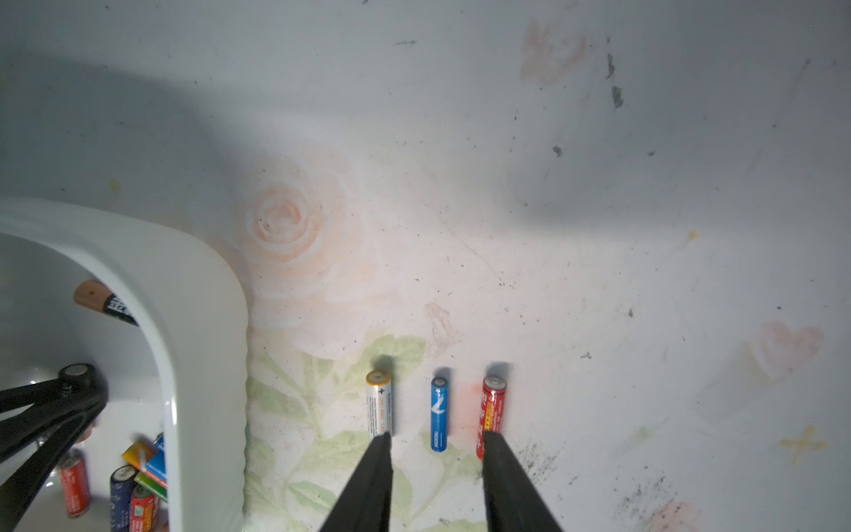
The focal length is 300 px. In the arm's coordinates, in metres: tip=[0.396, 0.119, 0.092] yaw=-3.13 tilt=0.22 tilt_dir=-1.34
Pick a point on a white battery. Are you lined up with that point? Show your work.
White battery: at (379, 390)
Where the gripper would land: (436, 330)
Error right in the image ~ -0.031 m
Error up in the image ~ -0.031 m
Image right, in the arm's axes = (cos(yaw), sin(yaw)) = (cos(-3.13), sin(-3.13)) = (-1.000, -0.012)
Image up, in the arm's axes = (-sin(yaw), cos(yaw)) = (0.012, -1.000)
Move = error right * image right + error up * image up = -0.031 * (-1.000, -0.012) + (-0.031) * (0.012, -1.000) = (0.031, 0.031) m
Target = tip + move = (0.396, 0.119) + (0.031, 0.031) = (0.427, 0.150) m
Length of the move = sqrt(0.031**2 + 0.031**2) = 0.044 m
Lined up (within 0.02 m)? 0.044 >= 0.02, so no
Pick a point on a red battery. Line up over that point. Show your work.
Red battery: at (494, 385)
Where the gripper would land: (436, 330)
Error right in the image ~ 0.034 m
Error up in the image ~ -0.028 m
Image right, in the arm's axes = (cos(yaw), sin(yaw)) = (cos(-3.13), sin(-3.13)) = (-1.000, -0.012)
Image up, in the arm's axes = (-sin(yaw), cos(yaw)) = (0.012, -1.000)
Move = error right * image right + error up * image up = 0.034 * (-1.000, -0.012) + (-0.028) * (0.012, -1.000) = (-0.034, 0.028) m
Target = tip + move = (0.396, 0.119) + (-0.034, 0.028) = (0.362, 0.147) m
Length of the move = sqrt((-0.034)**2 + 0.028**2) = 0.044 m
Already lined up (within 0.02 m)? 0.044 >= 0.02, so no
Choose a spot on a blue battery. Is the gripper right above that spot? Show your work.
Blue battery: at (439, 383)
Where the gripper would land: (436, 330)
Error right in the image ~ 0.002 m
Error up in the image ~ -0.029 m
Image right, in the arm's axes = (cos(yaw), sin(yaw)) = (cos(-3.13), sin(-3.13)) = (-1.000, -0.012)
Image up, in the arm's axes = (-sin(yaw), cos(yaw)) = (0.012, -1.000)
Move = error right * image right + error up * image up = 0.002 * (-1.000, -0.012) + (-0.029) * (0.012, -1.000) = (-0.002, 0.029) m
Target = tip + move = (0.396, 0.119) + (-0.002, 0.029) = (0.394, 0.148) m
Length of the move = sqrt((-0.002)**2 + 0.029**2) = 0.029 m
Lined up (within 0.02 m)? 0.029 >= 0.02, so no
